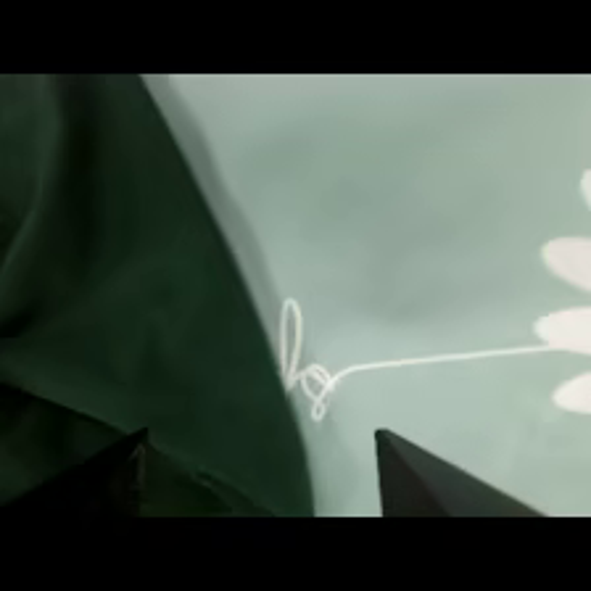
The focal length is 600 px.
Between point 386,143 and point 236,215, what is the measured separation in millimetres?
54

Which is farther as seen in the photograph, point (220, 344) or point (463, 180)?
point (220, 344)

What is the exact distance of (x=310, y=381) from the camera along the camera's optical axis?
0.214 meters

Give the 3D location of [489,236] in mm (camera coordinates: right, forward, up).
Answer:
(64, 167, 26)

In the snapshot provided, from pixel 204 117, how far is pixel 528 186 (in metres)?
0.096

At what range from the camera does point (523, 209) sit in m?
0.161

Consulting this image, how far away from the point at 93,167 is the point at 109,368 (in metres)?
0.085

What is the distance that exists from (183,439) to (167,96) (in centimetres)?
13.1

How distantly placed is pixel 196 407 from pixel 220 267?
0.211 feet

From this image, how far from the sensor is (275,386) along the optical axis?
0.222 meters

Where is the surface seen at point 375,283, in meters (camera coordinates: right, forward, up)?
(0.036, 0.182, 0.014)

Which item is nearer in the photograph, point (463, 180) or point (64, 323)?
point (463, 180)

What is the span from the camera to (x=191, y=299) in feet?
0.725

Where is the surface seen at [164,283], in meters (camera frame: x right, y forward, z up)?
(-0.034, 0.225, 0.017)

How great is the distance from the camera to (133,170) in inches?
8.33

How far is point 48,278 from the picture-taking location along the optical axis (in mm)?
250

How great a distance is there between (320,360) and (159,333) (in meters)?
0.068

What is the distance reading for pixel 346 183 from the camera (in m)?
0.174

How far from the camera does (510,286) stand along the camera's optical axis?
17.0cm

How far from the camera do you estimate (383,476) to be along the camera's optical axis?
0.612 ft
